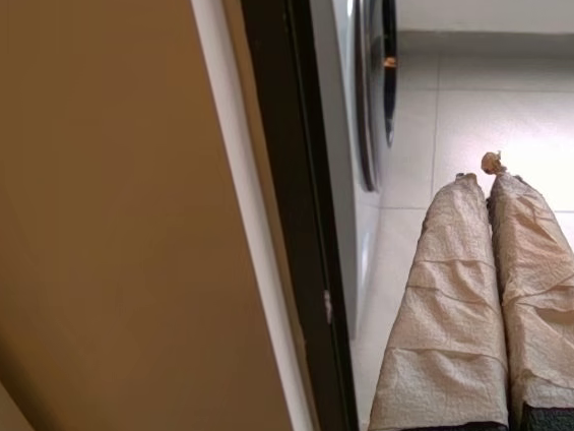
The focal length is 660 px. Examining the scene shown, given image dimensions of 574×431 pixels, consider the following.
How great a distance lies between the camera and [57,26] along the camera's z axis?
495 mm

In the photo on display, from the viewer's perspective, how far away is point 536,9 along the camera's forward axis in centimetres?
218.1

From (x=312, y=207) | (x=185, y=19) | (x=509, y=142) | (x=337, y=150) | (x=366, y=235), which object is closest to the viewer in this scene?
(x=185, y=19)

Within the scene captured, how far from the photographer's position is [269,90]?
58.7 centimetres

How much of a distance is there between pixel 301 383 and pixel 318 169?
0.987 feet

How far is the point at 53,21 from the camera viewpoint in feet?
1.62

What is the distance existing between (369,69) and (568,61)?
1354 millimetres

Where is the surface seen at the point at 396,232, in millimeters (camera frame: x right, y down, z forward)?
(273, 41, 1616)

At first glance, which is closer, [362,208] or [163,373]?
[163,373]

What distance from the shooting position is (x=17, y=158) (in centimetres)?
58.3

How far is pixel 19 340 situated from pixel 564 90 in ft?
5.89

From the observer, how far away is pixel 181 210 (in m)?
0.58

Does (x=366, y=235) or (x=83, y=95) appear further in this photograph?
(x=366, y=235)

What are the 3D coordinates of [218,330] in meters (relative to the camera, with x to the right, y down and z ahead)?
(-0.063, 0.113, 0.671)

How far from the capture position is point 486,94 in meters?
2.07

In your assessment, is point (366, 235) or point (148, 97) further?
point (366, 235)

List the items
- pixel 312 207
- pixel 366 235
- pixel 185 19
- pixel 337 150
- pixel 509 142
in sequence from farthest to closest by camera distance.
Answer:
pixel 509 142
pixel 366 235
pixel 337 150
pixel 312 207
pixel 185 19

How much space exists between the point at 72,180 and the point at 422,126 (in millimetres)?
1524

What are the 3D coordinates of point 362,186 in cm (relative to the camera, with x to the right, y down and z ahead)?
(13.3, -5.0, 114.8)

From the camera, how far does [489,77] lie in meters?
2.14

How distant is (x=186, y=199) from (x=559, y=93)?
1761 millimetres

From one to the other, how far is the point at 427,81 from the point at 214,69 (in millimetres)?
1782

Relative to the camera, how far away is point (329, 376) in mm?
825
